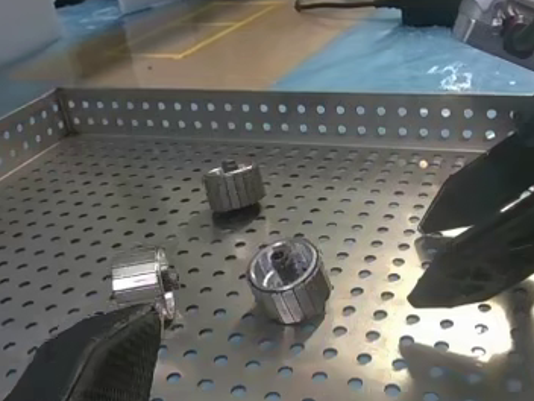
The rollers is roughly 3cm across.
